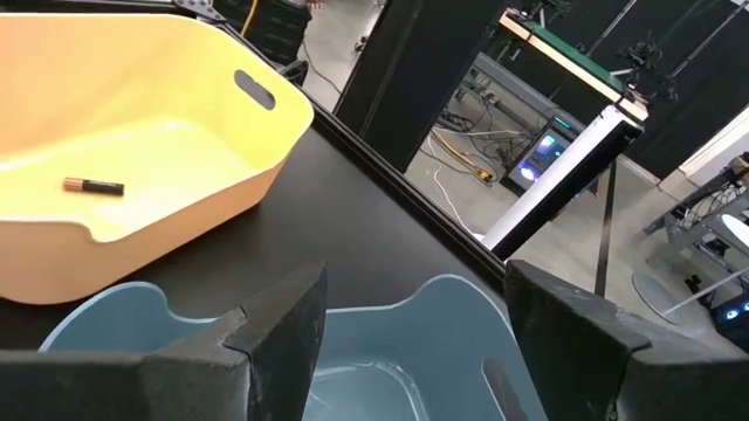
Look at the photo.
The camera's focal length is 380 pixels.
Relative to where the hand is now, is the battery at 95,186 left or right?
left

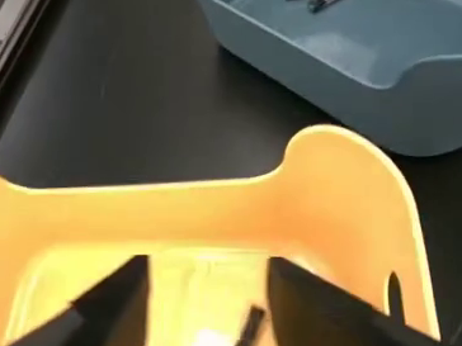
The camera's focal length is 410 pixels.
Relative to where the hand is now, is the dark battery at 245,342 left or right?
right

